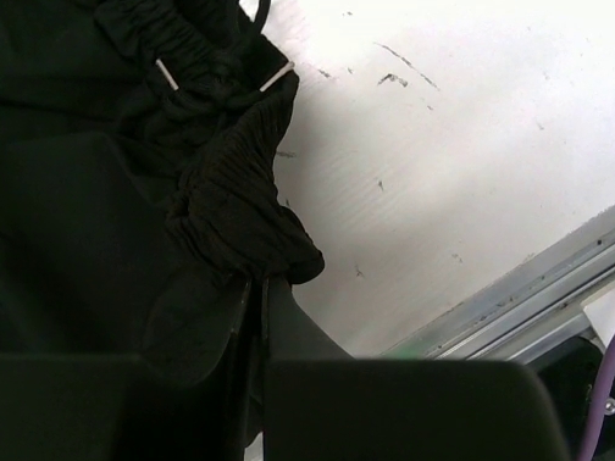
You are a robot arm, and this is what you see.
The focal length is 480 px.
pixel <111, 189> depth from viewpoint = 23 centimeters
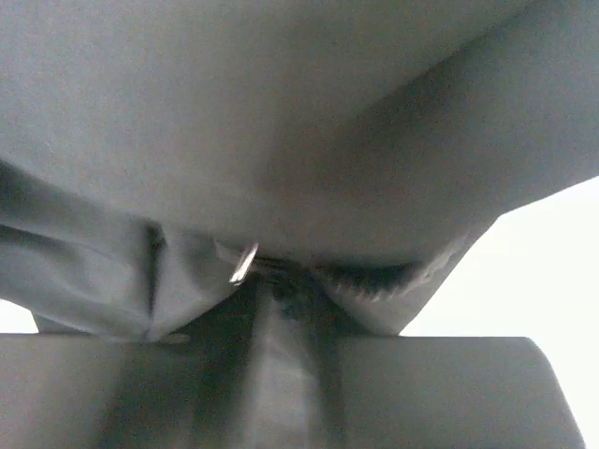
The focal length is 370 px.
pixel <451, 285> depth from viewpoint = 18 centimeters
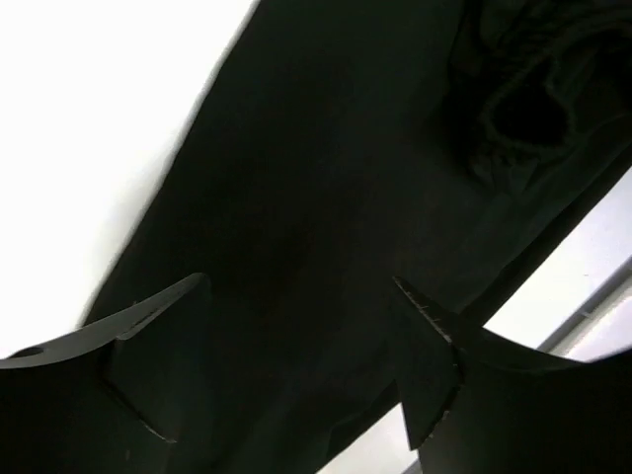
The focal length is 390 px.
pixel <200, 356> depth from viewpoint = 24 centimeters
